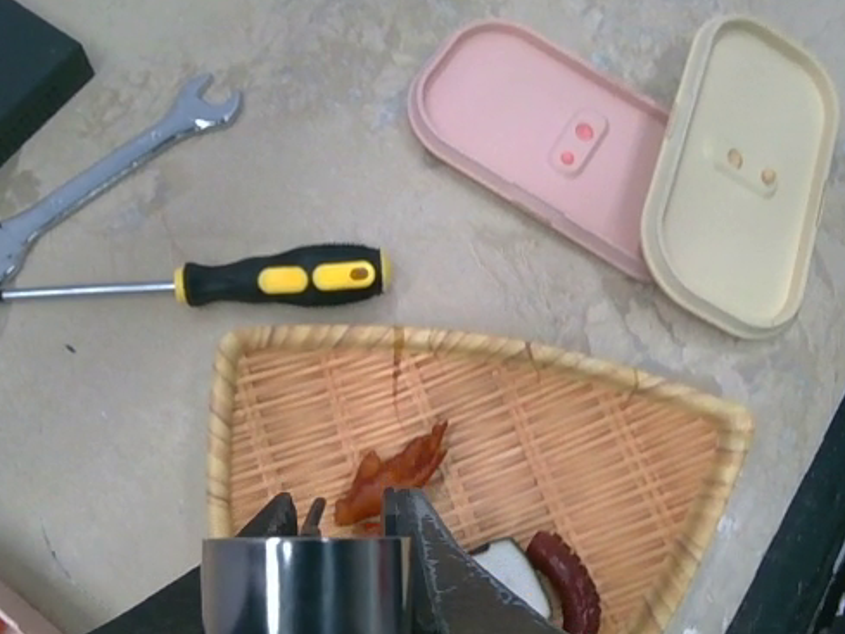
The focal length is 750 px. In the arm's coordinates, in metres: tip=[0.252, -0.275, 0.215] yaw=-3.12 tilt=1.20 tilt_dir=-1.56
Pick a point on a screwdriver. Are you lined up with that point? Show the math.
Screwdriver: at (317, 275)
Going straight down, the gripper lands at: (355, 588)
Error right in the image ≈ -0.020 m
Error up in the image ≈ 0.138 m
Image right, in the arm's axes = (cos(yaw), sin(yaw)) = (cos(-3.12), sin(-3.12)) = (-1.000, -0.022)
Image up, in the arm's axes = (-sin(yaw), cos(yaw)) = (0.022, -1.000)
Move = error right · image right + error up · image up = -0.020 · (-1.000, -0.022) + 0.138 · (0.022, -1.000) = (0.023, -0.138) m
Target = tip + move = (0.252, -0.275) + (0.023, -0.138) = (0.275, -0.413) m
Distance to move = √(0.023² + (-0.138)²) = 0.140 m
Lined up (within 0.02 m)? 0.140 ≥ 0.02, so no
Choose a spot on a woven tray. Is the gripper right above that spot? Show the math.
Woven tray: at (597, 450)
Going straight down, the gripper lands at: (355, 588)
Error right in the image ≈ 0.107 m
Error up in the image ≈ 0.058 m
Image right, in the arm's axes = (cos(yaw), sin(yaw)) = (cos(-3.12), sin(-3.12)) = (-1.000, -0.022)
Image up, in the arm's axes = (-sin(yaw), cos(yaw)) = (0.022, -1.000)
Move = error right · image right + error up · image up = 0.107 · (-1.000, -0.022) + 0.058 · (0.022, -1.000) = (-0.106, -0.060) m
Target = tip + move = (0.252, -0.275) + (-0.106, -0.060) = (0.146, -0.335) m
Distance to move = √((-0.106)² + (-0.060)²) = 0.122 m
Lined up (within 0.02 m)? 0.122 ≥ 0.02, so no
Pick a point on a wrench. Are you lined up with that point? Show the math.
Wrench: at (0, 240)
Going straight down, the gripper lands at: (355, 588)
Error right in the image ≈ -0.178 m
Error up in the image ≈ 0.165 m
Image right, in the arm's axes = (cos(yaw), sin(yaw)) = (cos(-3.12), sin(-3.12)) = (-1.000, -0.022)
Image up, in the arm's axes = (-sin(yaw), cos(yaw)) = (0.022, -1.000)
Move = error right · image right + error up · image up = -0.178 · (-1.000, -0.022) + 0.165 · (0.022, -1.000) = (0.182, -0.161) m
Target = tip + move = (0.252, -0.275) + (0.182, -0.161) = (0.434, -0.436) m
Distance to move = √(0.182² + (-0.161)²) = 0.243 m
Lined up (within 0.02 m)? 0.243 ≥ 0.02, so no
